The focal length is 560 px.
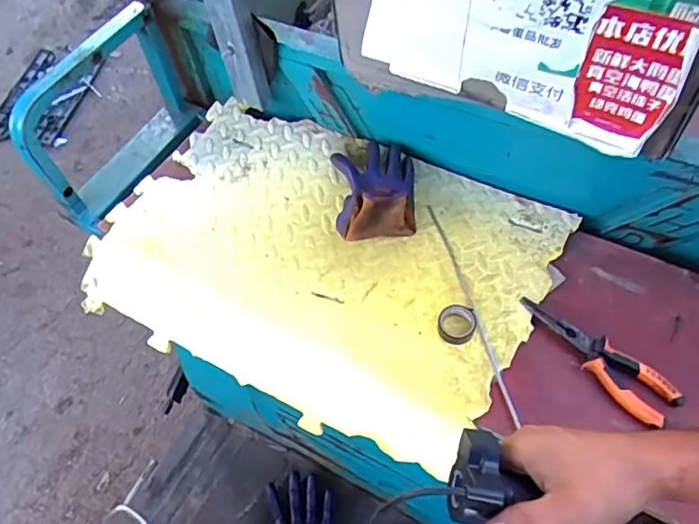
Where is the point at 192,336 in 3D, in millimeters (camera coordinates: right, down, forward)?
(-206, 97, 737)

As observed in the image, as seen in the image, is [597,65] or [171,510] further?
[171,510]

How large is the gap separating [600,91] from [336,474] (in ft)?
2.381

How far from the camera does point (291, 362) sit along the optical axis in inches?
26.86

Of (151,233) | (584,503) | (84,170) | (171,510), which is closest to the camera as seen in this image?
(584,503)

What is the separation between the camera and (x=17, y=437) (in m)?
1.379

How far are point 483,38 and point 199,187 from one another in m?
0.459

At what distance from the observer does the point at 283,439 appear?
977mm

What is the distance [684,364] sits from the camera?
0.639 meters

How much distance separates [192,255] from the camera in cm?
76.8

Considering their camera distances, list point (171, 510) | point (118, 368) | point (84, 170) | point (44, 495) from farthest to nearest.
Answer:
point (84, 170)
point (118, 368)
point (44, 495)
point (171, 510)

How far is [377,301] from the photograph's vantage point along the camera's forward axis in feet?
2.319

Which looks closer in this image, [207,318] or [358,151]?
[207,318]

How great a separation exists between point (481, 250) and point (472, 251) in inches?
0.46

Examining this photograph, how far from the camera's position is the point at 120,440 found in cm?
137.5

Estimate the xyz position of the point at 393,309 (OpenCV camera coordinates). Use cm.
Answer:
(5.5, 5.9, 69.9)

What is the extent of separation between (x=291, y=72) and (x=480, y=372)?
1.605 ft

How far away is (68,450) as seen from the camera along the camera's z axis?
135.0 centimetres

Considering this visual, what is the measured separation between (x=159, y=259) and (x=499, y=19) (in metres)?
0.523

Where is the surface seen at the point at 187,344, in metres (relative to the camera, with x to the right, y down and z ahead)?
(-0.213, 0.108, 0.738)

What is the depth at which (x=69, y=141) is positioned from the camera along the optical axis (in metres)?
1.936

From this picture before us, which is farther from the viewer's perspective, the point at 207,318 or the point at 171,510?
the point at 171,510

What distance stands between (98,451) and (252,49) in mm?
1063
